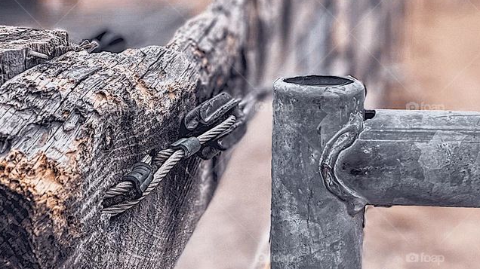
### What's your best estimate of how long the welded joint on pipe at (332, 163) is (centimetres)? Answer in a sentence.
It's 4.0 centimeters long.

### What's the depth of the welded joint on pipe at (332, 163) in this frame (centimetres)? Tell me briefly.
Depth: 46.2 centimeters.

